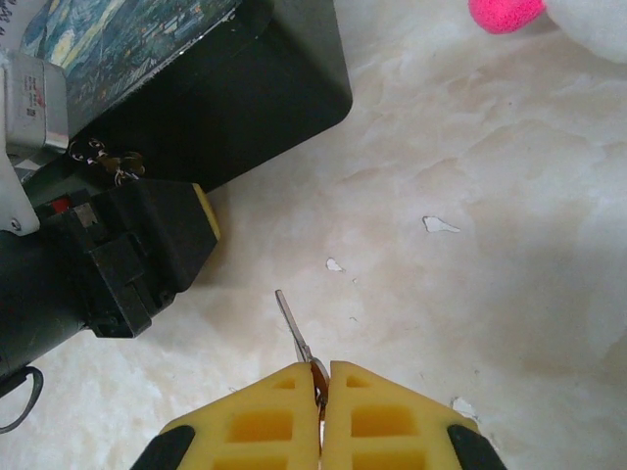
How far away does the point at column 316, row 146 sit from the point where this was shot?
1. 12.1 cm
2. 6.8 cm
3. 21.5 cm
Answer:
3
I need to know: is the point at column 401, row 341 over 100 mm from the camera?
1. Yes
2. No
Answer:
1
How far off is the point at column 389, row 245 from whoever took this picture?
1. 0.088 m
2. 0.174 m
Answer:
2
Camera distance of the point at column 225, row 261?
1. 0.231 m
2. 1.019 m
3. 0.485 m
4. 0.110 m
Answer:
1
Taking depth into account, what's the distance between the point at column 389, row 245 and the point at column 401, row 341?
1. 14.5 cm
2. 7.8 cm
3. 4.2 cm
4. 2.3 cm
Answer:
3
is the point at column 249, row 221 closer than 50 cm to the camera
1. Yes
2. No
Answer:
1
